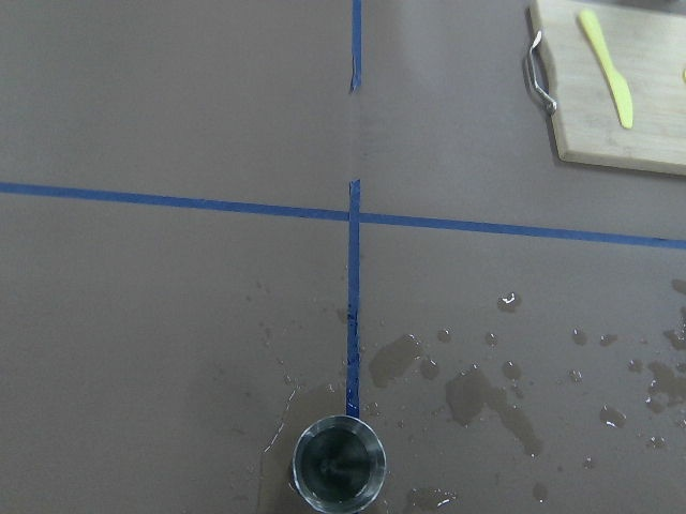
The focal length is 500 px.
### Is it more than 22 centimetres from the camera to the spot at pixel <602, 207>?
yes

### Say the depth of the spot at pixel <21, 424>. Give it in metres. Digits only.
0.345

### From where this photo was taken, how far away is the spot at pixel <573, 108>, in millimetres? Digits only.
521

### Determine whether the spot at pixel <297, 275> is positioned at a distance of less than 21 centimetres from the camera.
no

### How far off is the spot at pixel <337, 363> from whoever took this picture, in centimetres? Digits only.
39.2

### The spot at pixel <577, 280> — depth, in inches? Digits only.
17.9

